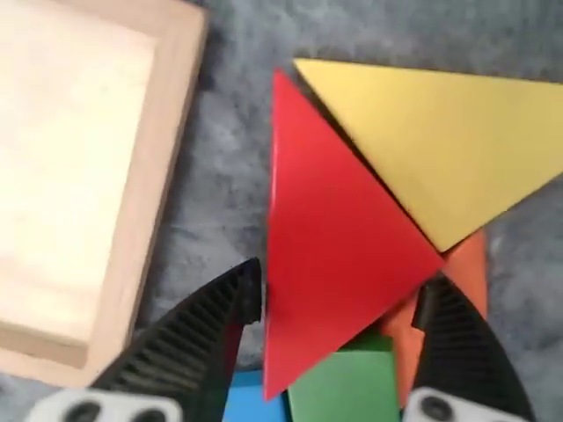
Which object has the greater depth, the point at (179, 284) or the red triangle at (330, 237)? The point at (179, 284)
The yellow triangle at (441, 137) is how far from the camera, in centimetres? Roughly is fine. 10 centimetres
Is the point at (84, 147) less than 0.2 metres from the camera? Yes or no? Yes
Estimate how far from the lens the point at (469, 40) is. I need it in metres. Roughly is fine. 0.10 metres
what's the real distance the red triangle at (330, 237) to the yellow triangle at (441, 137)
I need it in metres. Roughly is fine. 0.04 metres
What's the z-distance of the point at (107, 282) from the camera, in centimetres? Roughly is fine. 12 centimetres
